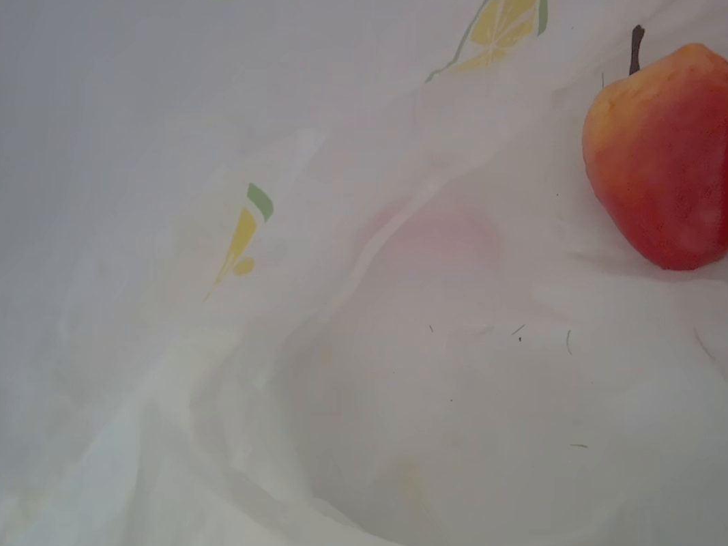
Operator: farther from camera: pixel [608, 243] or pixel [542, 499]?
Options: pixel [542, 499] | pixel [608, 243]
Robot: pixel [608, 243]
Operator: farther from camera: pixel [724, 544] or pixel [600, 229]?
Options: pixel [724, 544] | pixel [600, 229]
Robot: pixel [600, 229]
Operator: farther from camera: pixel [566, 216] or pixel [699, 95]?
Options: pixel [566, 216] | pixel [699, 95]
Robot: pixel [566, 216]
